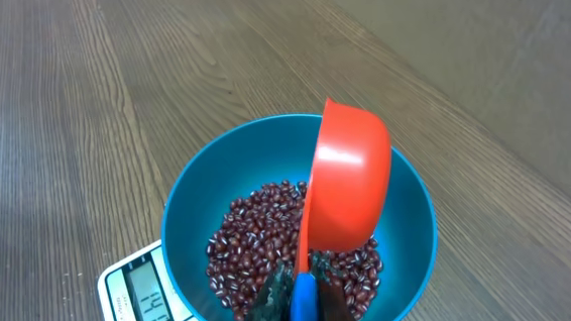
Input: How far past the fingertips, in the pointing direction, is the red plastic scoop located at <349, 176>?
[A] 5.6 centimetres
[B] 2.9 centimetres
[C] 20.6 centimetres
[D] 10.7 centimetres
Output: B
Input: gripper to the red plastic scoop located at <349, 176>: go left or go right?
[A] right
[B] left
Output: A
